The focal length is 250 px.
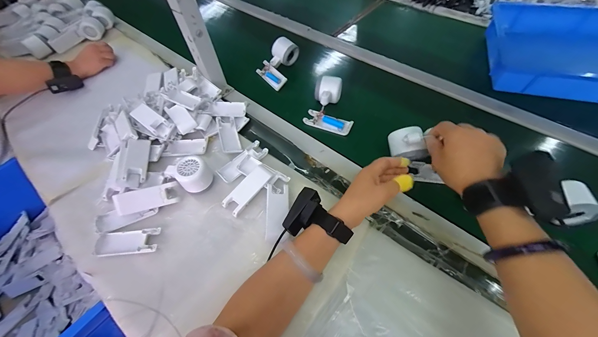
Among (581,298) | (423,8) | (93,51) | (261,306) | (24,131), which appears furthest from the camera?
(423,8)

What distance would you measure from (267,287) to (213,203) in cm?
20.3

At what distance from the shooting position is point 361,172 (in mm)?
377

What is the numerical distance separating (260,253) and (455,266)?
0.987 feet

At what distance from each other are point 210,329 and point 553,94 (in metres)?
0.804

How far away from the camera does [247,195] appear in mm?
456

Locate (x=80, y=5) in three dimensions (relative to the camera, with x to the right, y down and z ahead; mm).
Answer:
(-770, -571, 883)

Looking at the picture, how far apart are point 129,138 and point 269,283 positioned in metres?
0.417

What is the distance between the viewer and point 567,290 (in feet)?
0.727

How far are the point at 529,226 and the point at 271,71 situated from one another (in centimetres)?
59.3

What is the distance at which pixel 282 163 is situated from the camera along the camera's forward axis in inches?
19.96

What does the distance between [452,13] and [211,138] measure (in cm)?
84.0

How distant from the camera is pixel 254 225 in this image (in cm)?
43.1

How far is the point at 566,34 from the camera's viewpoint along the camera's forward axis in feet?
2.089

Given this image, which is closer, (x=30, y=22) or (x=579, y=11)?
(x=579, y=11)

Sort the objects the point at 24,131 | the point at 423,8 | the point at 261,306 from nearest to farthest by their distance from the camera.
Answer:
the point at 261,306 → the point at 24,131 → the point at 423,8

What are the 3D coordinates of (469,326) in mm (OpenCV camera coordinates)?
(228, 212, 337)

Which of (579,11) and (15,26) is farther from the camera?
(15,26)

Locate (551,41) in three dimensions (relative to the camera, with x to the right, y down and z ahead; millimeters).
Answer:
(634, -318, 630)

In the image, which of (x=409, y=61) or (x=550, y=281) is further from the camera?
(x=409, y=61)

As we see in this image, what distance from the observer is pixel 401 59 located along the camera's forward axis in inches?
29.80

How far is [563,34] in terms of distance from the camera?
63.5 centimetres

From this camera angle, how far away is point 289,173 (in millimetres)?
493
